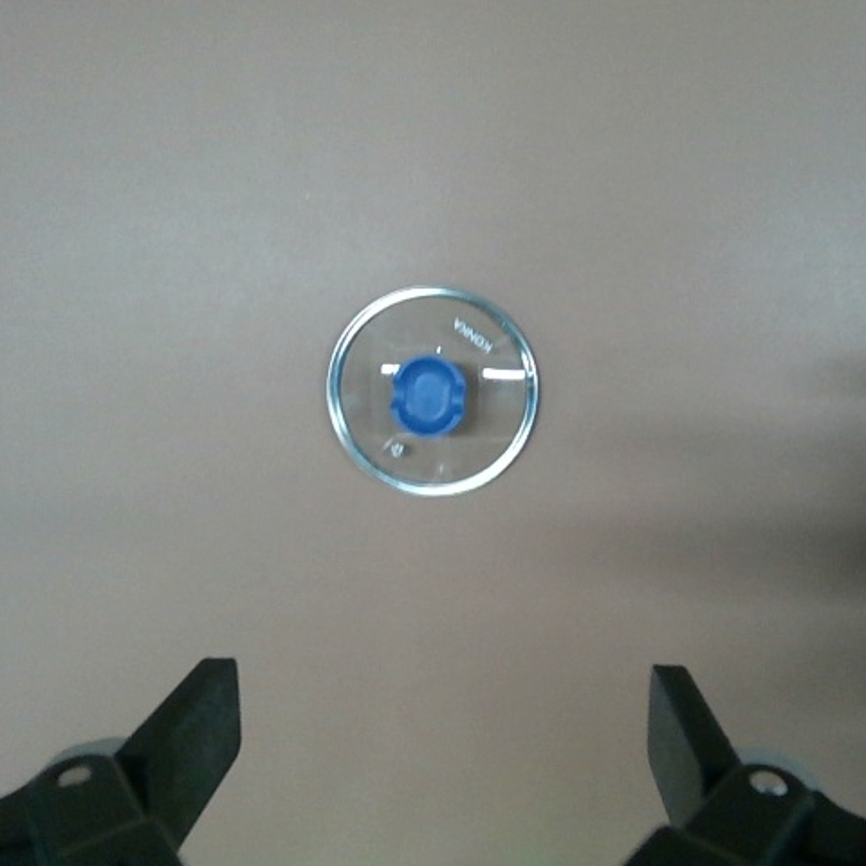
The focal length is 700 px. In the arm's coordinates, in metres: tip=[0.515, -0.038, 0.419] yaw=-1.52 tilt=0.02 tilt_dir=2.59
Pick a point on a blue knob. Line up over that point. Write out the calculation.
Blue knob: pixel (430, 383)
Spot straight below the gripper: (484, 460)
Gap right in the image ≈ -0.038 m
Gap up in the image ≈ 0.067 m
Image right, in the arm's axes = (cos(yaw), sin(yaw)) = (cos(-1.52), sin(-1.52)) = (0.051, -0.999)
Image up, in the arm's axes = (-sin(yaw), cos(yaw)) = (0.999, 0.051)
Move = gap right × image right + gap up × image up = -0.038 × (0.051, -0.999) + 0.067 × (0.999, 0.051) = (0.065, 0.041) m
New position = tip + move = (0.515, -0.038) + (0.065, 0.041) = (0.580, 0.003) m
Distance to move = √(0.065² + 0.041²) = 0.077 m
Lined up before moving (within 0.02 m)? 0.077 ≥ 0.02, so no
